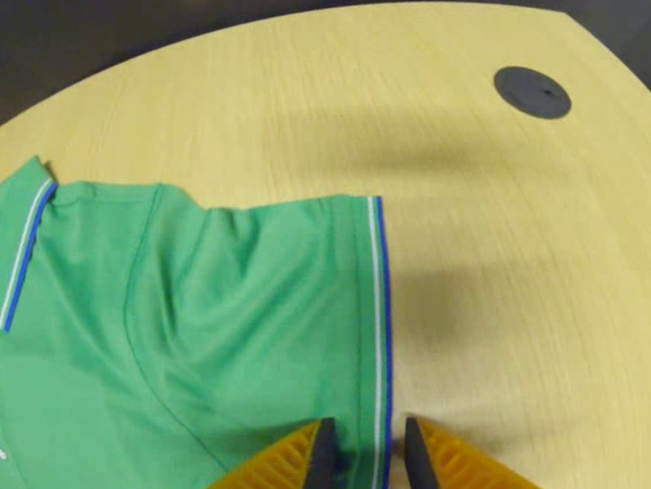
Which of point [219, 292] and point [372, 460] is the camera farther from? point [219, 292]
In terms of depth, which comes first from the camera: point [296, 88] or point [427, 217]? point [427, 217]
What depth does the camera see point [375, 436] at? (Unit: cm) ~12.0 centimeters
For point [455, 428] and point [516, 151], whose distance to the camera is larger? point [516, 151]
distance point [455, 428] and point [372, 460]
(Unit: cm) ~3.5 centimeters
